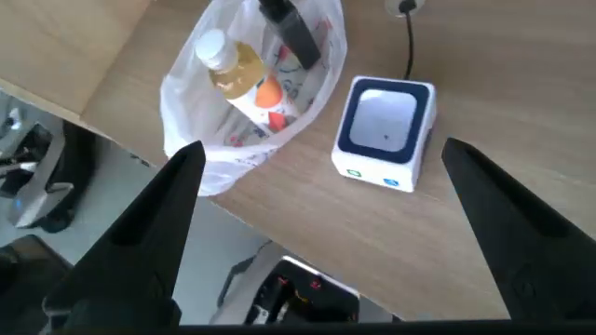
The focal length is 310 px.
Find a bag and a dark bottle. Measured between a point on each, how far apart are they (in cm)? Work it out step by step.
Bag: at (201, 117), depth ≈ 48.3 cm
Dark bottle: at (284, 24), depth ≈ 39.2 cm
Difference in the image plane ≈ 17.2 cm
Depth difference = 48.3 − 39.2 = 9.1 cm
Straight-line distance = √(difference in the image plane² + depth difference²) = √(17.2² + 9.1²) = 19.5 cm
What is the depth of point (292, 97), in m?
0.468
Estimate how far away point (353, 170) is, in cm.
36.4
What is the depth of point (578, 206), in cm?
29.6
